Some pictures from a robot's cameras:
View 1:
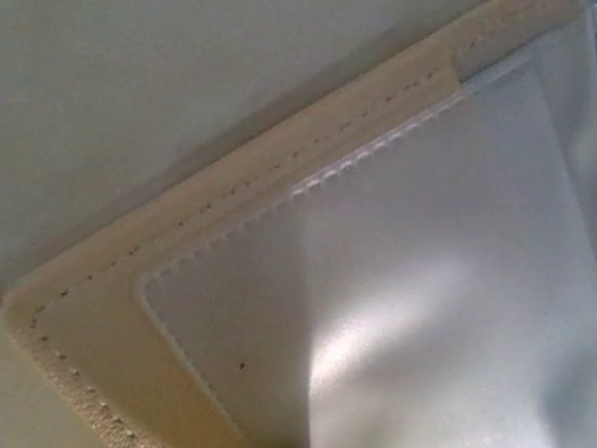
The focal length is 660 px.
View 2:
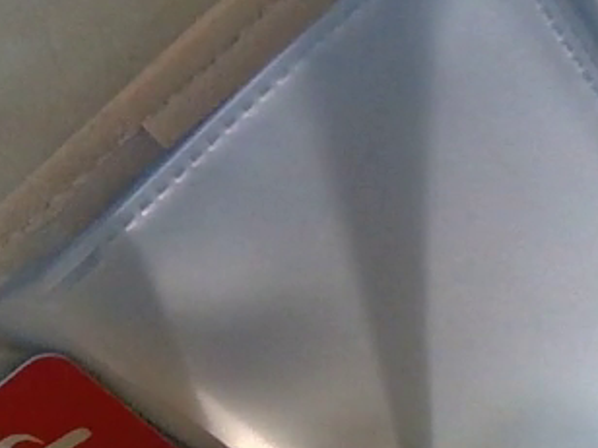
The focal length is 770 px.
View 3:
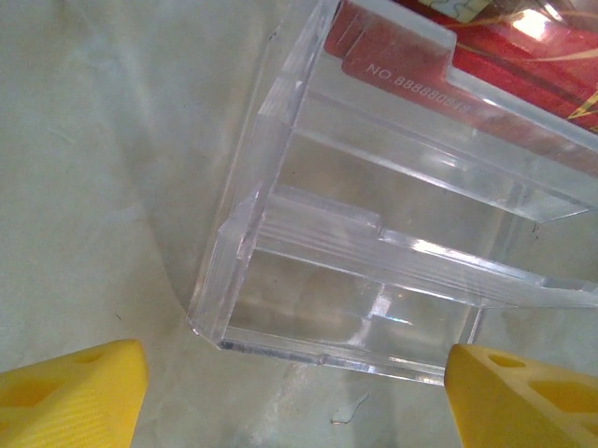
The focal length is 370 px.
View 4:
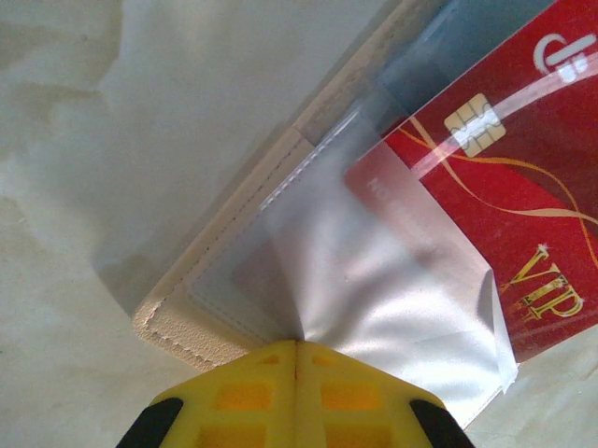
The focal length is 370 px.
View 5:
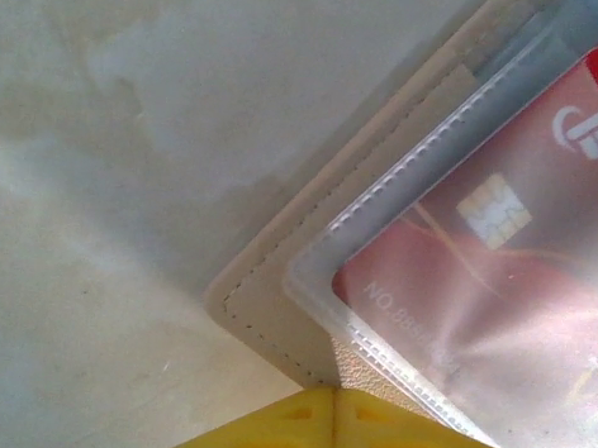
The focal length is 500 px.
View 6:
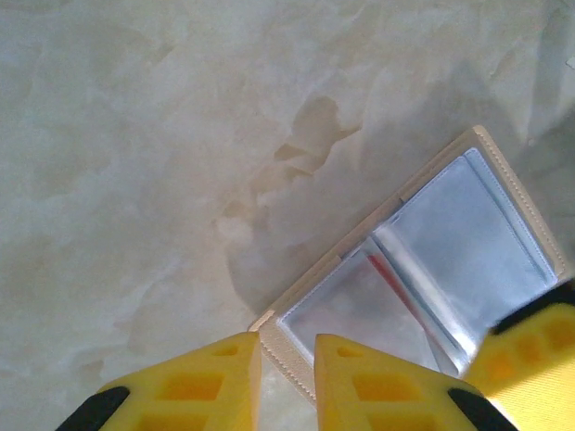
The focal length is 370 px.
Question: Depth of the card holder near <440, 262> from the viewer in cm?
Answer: 18.8

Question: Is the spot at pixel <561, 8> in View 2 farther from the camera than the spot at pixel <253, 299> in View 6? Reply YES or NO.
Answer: NO

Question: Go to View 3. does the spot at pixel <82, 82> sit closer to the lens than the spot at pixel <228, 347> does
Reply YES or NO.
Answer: NO

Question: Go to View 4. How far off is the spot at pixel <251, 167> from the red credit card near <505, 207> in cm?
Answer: 6.0

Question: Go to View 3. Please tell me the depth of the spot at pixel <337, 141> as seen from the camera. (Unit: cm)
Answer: 11.7

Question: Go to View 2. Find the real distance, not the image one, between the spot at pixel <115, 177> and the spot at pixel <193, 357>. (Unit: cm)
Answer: 2.1

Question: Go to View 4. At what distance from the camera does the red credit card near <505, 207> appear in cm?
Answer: 8.6

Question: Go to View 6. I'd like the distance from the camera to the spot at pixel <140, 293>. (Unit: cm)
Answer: 16.4

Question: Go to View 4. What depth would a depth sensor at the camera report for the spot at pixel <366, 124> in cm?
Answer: 8.0

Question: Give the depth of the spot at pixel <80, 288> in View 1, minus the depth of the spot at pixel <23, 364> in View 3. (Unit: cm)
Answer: -3.3

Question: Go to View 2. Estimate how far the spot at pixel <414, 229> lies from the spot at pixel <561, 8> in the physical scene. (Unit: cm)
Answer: 2.7

